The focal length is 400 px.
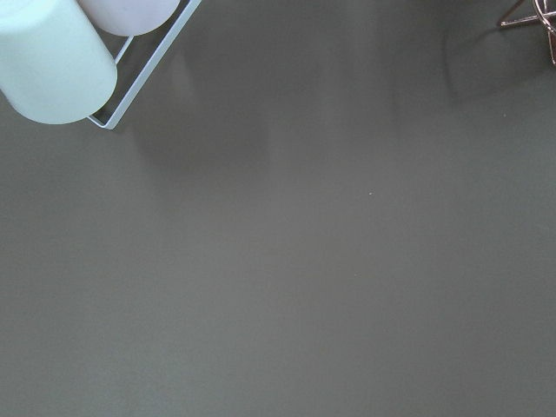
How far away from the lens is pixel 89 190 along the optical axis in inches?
14.65

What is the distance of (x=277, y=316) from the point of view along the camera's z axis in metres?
0.368

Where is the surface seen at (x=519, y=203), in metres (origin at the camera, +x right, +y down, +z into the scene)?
(0.206, -0.006, 0.346)

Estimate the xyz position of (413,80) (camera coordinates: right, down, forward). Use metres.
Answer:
(0.115, -0.111, 0.345)

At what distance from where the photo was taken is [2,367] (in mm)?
391

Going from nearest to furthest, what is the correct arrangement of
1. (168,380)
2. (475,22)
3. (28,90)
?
(28,90)
(475,22)
(168,380)

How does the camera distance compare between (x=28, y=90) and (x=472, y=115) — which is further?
(x=472, y=115)

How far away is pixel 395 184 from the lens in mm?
352

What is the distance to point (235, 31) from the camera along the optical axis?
0.352 meters

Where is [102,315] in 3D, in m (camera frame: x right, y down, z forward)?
(-0.165, 0.099, 0.380)

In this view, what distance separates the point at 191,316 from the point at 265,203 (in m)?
0.125

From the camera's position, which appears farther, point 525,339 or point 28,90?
point 525,339

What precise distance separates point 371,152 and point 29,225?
12.66 inches

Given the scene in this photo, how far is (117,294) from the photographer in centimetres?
37.7

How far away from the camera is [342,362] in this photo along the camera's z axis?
0.367m

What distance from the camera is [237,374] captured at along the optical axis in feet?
1.229

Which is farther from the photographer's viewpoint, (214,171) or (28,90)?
(214,171)

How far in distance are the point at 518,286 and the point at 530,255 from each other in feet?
0.093

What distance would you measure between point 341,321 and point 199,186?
0.177 m

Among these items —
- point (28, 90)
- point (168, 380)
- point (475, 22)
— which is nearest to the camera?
point (28, 90)

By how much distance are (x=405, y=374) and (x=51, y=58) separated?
36.5 centimetres

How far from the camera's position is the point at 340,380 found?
1.208 feet

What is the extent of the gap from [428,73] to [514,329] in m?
0.236
